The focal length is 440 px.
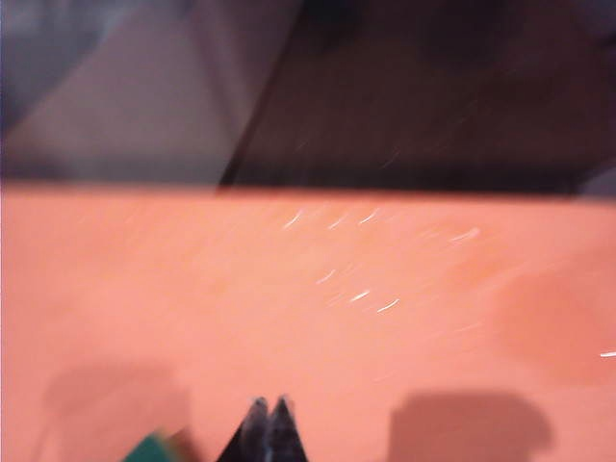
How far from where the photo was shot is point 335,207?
40.7 cm

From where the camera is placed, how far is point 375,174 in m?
0.436

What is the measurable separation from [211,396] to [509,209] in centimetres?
28.4

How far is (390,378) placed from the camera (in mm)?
298

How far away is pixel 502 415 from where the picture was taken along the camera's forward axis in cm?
27.4

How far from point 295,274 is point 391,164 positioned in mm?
159

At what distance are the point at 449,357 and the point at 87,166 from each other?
44.3 cm

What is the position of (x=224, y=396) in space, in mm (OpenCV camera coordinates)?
(-62, 116, 307)

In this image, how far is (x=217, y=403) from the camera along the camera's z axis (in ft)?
0.998

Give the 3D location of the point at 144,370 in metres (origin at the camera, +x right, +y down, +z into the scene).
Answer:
(-0.126, 0.105, 0.328)

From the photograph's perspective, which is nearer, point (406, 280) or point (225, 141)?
point (406, 280)

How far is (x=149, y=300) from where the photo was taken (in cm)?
36.9

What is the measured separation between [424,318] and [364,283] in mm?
54

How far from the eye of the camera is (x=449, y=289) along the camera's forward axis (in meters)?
0.336

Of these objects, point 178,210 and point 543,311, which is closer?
point 543,311

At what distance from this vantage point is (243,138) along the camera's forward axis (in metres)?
0.500
